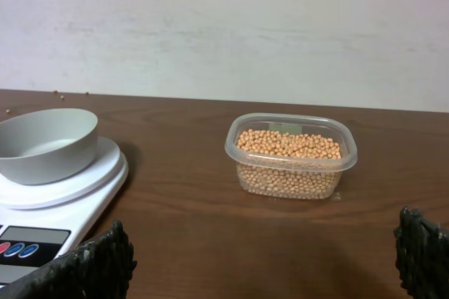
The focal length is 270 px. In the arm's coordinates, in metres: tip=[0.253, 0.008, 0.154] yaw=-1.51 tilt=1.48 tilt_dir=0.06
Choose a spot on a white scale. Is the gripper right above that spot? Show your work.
White scale: at (46, 214)
Going straight down, the gripper lands: below the image
Error right in the image ≈ -0.217 m
Error up in the image ≈ 0.143 m
Image right, in the arm's axes = (cos(yaw), sin(yaw)) = (cos(-1.51), sin(-1.51)) = (0.061, -0.998)
Image up, in the arm's axes = (-sin(yaw), cos(yaw)) = (0.998, 0.061)
Move = error right × image right + error up × image up = -0.217 × (0.061, -0.998) + 0.143 × (0.998, 0.061) = (0.129, 0.225) m
New position = tip + move = (0.253, 0.008) + (0.129, 0.225) = (0.382, 0.233) m
Distance to move = √(0.129² + 0.225²) = 0.259 m
Lined up (within 0.02 m)? 0.259 ≥ 0.02, so no
